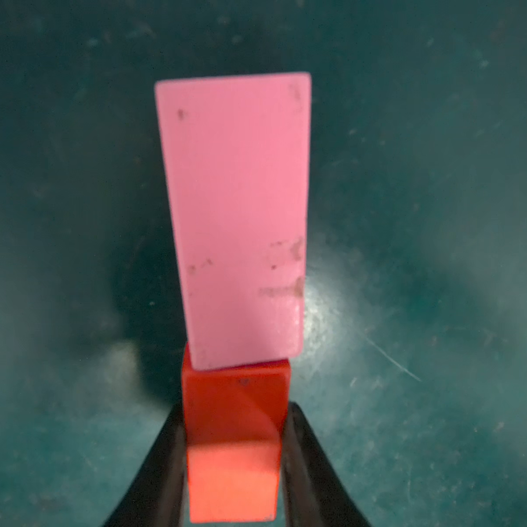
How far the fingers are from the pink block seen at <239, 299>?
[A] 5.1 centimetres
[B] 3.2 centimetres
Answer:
[A] 5.1 centimetres
